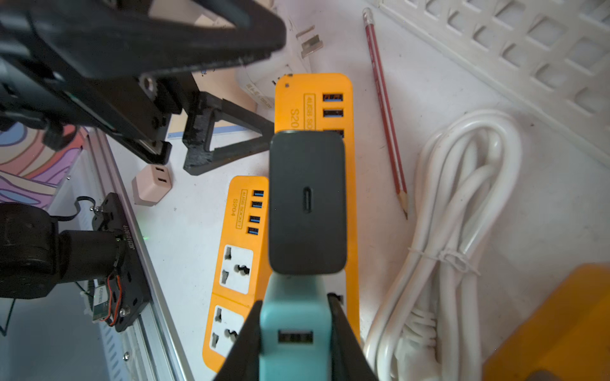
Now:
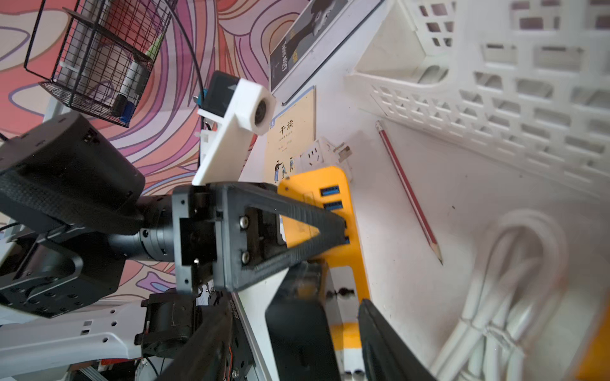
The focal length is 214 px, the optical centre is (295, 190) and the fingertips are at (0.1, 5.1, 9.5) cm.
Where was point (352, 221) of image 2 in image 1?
[351, 132]
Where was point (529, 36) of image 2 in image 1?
out of view
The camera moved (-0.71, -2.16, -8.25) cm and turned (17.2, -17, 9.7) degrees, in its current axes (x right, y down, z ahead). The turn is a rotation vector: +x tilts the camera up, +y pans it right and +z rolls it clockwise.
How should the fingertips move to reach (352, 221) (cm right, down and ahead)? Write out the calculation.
Same point in image 1: (351, 132)
Lens distortion: small
Without the rotation = (351, 132) rotated by (-17.2, 17, -9.7) degrees = (416, 180)
Disparity in x = 416 - 352 = 64 px
Pixels from centre = 416 - 295 = 121 px
Depth = (focal length * move right - pixels from centre * move ahead) / disparity = (214 * (-0.71) - 121 * (-8.25)) / 64 = (-151.94 - (-998.25)) / 64 = 846.31 / 64 = 13.2 cm
Right of the camera = (x - centre x) * depth / focal length = (352 - 295) * 13.2 / 214 = 3.5 cm
Down from the camera = (y - centre y) * depth / focal length = (221 - 190) * 13.2 / 214 = 1.9 cm
Offset = (right, down, depth) - fingertips = (3.5, 1.9, 13.2) - (0.1, 5.1, 9.5) = (3.4, -3.2, 3.7) cm
Would the fingertips close on that exact spot? no
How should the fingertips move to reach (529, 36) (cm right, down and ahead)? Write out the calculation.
Same point in image 1: out of view, so can't triangulate
Depth by eye ~ 8.9 cm
Right of the camera ~ 9.8 cm
Down from the camera ~ -6.0 cm
Offset = (right, down, depth) - fingertips = (9.8, -6.0, 8.9) - (0.1, 5.1, 9.5) = (9.7, -11.1, -0.6) cm
Would the fingertips close on that exact spot? no
